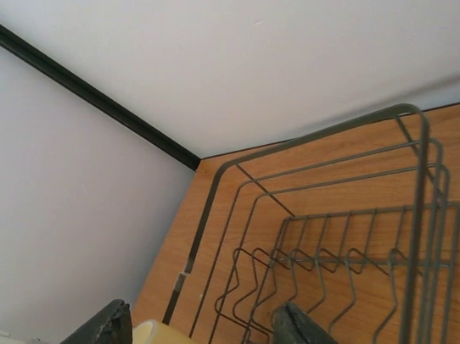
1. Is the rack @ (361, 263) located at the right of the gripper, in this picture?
Yes.
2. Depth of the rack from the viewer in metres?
Approx. 0.342 m.
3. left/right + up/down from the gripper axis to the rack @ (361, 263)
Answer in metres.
0.163 m to the right, then 0.143 m down.
